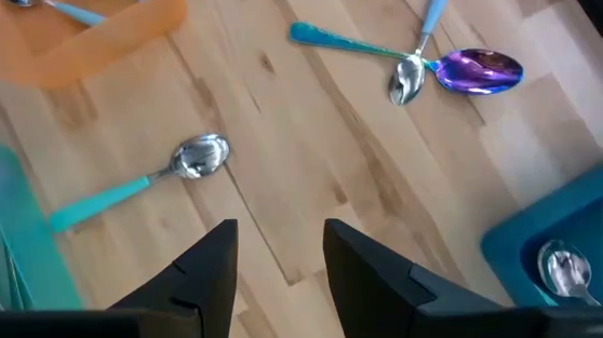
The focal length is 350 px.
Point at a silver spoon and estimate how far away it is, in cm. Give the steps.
Pixel: (200, 154)
Endpoints: (53, 213), (228, 146)
Size in pixels = sqrt((228 - 53)**2 + (213 - 146)**2) = 187 px
Real size ~ 18.7 cm
Depth = focal length * real size / size in pixels = 350 * 18.7 / 187 = 35.0 cm
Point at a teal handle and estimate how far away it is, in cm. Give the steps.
Pixel: (78, 212)
Endpoints: (51, 225), (147, 177)
Size in pixels = sqrt((147 - 51)**2 + (225 - 177)**2) = 107 px
Real size ~ 10.8 cm
Depth = focal length * real size / size in pixels = 350 * 10.8 / 107 = 35.3 cm
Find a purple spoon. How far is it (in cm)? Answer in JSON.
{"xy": [474, 71], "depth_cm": 30.7}
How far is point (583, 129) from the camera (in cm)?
31.6
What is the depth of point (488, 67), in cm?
30.4
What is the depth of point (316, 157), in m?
0.34
